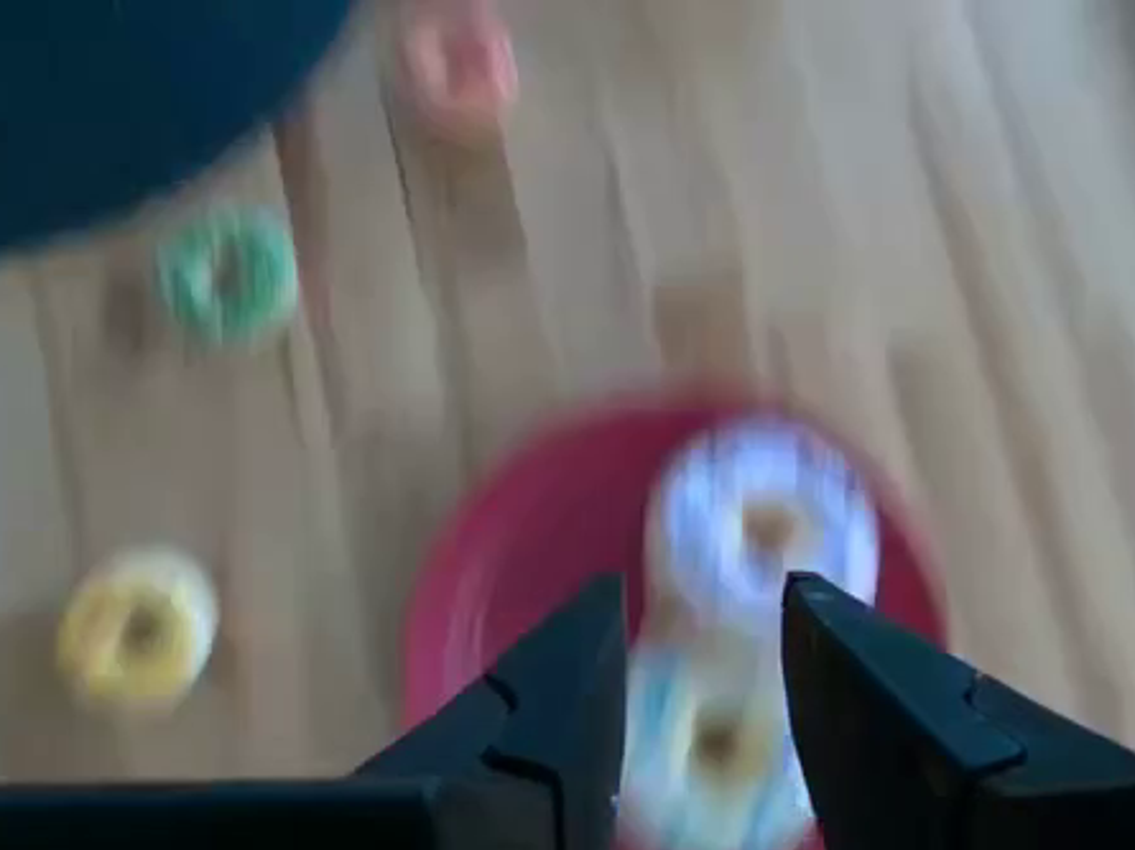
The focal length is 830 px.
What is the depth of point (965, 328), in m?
0.35
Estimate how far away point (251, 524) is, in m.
0.30
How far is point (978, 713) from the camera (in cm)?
6.7
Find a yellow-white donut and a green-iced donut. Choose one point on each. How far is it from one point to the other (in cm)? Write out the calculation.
Yellow-white donut: at (141, 613), depth ≈ 28.4 cm
Green-iced donut: at (225, 266), depth ≈ 31.0 cm
Difference across the image ≈ 12.7 cm
Depth difference = 31.0 − 28.4 = 2.6 cm
Straight-line distance = √(difference across the image² + depth difference²) = √(12.7² + 2.6²) = 13.0 cm
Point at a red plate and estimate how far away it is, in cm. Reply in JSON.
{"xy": [544, 532], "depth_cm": 31.4}
